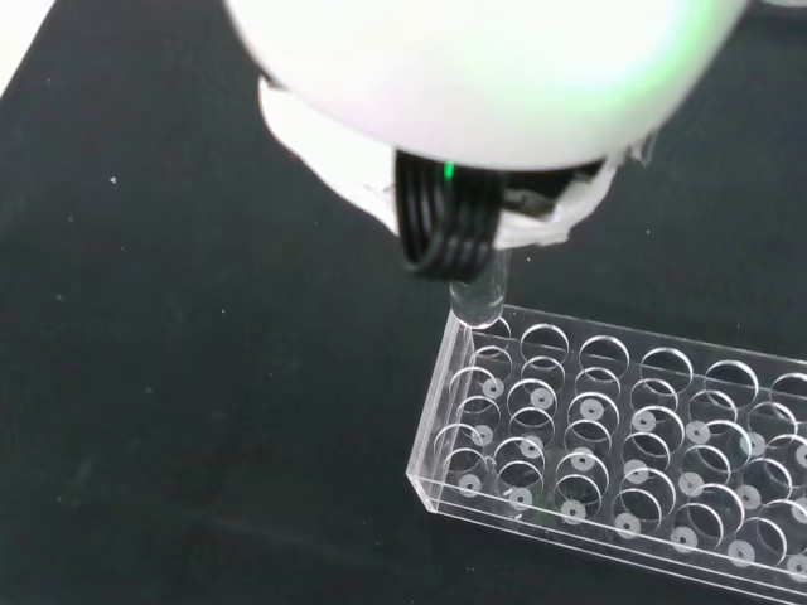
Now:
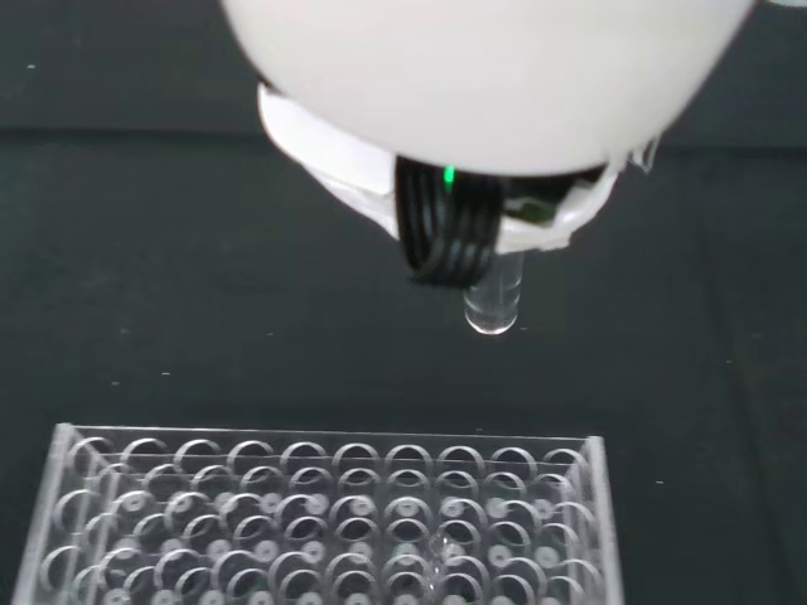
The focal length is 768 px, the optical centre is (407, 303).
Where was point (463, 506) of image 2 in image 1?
out of view
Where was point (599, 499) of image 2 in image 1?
out of view
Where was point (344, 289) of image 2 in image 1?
[743, 204]
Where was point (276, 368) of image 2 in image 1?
[656, 284]
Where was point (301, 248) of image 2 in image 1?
[692, 151]
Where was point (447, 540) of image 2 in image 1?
out of view
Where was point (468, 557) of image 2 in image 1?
out of view
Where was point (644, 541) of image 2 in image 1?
out of view
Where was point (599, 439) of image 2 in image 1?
out of view
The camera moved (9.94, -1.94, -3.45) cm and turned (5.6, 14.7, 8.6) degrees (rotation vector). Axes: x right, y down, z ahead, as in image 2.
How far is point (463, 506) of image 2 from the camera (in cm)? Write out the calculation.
In image 1: out of view, so can't triangulate
Estimated depth ≈ 41.1 cm
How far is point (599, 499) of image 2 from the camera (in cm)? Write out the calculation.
In image 1: out of view, so can't triangulate
Estimated depth ≈ 39.8 cm
